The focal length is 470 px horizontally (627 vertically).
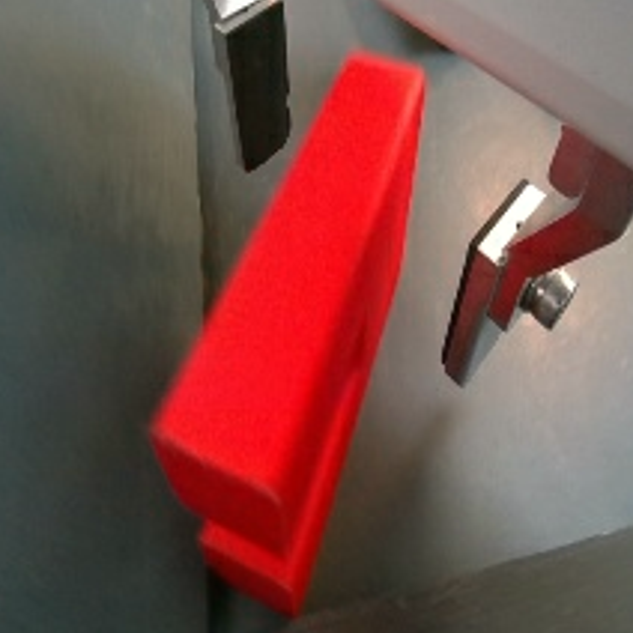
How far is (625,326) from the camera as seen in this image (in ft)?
0.546

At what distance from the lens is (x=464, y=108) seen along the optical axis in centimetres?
23.3

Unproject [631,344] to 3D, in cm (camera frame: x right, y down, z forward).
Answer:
(11.3, 0.8, 16.2)

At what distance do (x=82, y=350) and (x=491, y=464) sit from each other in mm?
119

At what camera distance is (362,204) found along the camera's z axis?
0.105m

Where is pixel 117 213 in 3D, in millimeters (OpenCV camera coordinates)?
(-63, -25, 151)

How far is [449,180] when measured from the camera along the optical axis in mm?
207

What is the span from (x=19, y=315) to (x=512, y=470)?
0.455ft

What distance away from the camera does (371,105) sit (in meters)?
0.123

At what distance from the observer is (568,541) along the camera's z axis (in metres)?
0.130

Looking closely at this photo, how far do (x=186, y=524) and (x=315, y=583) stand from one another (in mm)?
37

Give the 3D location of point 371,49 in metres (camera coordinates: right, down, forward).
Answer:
(0.031, -0.113, 0.261)

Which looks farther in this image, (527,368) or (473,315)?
(527,368)

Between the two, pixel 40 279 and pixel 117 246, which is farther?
pixel 117 246

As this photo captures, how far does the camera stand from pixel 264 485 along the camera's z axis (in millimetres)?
75

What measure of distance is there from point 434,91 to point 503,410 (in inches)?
5.63

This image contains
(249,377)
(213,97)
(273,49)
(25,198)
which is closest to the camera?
(249,377)

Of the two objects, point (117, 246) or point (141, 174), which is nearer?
point (117, 246)

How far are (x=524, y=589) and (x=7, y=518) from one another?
0.374 ft

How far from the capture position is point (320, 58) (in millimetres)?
258

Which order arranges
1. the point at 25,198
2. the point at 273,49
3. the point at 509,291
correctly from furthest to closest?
1. the point at 273,49
2. the point at 25,198
3. the point at 509,291

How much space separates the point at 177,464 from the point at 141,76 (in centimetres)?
15.5

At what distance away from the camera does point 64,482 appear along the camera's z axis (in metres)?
0.103
